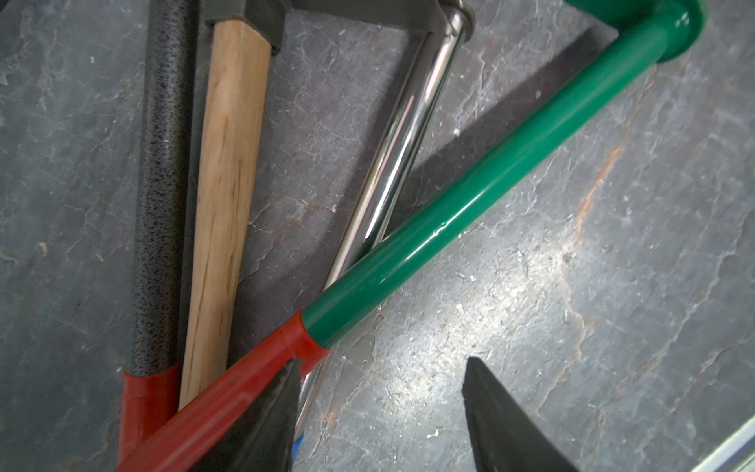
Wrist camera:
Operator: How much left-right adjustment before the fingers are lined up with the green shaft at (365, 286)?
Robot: 0.007 meters to the left
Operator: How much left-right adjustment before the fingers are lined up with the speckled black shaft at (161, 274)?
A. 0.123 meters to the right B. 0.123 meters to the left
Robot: B
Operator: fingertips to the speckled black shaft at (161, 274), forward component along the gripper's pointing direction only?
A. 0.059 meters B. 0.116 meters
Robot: A
